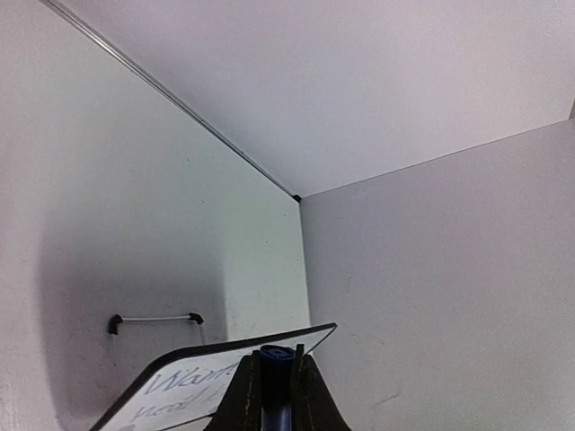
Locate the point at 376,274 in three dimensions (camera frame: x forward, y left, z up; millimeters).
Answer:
(799, -266, -176)

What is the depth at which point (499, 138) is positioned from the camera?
28.24 inches

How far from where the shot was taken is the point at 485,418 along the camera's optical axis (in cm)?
50.6

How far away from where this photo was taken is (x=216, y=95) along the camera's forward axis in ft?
1.894

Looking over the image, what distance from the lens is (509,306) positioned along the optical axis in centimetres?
58.5

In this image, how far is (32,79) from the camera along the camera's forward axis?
27.2cm

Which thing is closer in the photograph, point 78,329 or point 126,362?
point 78,329

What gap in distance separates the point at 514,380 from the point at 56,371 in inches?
34.78

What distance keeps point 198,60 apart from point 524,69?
698mm

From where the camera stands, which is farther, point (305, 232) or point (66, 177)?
point (305, 232)

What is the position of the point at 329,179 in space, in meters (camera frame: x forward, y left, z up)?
(0.898, -0.147, 0.092)

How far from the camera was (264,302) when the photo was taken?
0.630 m

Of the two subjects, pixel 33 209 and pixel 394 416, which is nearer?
pixel 33 209

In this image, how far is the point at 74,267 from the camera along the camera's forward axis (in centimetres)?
28.9

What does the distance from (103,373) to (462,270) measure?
789mm

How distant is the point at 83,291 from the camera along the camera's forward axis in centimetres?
29.0

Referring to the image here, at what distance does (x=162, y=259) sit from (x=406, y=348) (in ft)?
2.067

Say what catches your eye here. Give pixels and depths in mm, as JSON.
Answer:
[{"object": "whiteboard", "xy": [181, 382], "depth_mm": 197}, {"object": "blue marker cap", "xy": [277, 355], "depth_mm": 86}]
